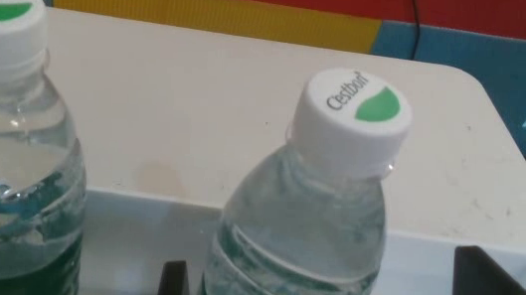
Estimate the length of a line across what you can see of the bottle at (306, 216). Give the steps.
Physical size ≈ 5.2 cm
Edges: (234, 192), (384, 243)
Size in the image = sqrt((384 - 234)^2 + (243 - 192)^2) = 158 px
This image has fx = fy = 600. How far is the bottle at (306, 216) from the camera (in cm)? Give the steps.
Distance = focal length * physical size / size in the image = 600 * 5.2 / 158 = 19.7 cm
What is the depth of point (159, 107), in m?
0.459
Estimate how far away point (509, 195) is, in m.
0.457
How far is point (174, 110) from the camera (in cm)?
46.0
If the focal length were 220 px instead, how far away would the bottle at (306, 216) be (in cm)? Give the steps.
Distance = focal length * physical size / size in the image = 220 * 5.2 / 158 = 7.2 cm
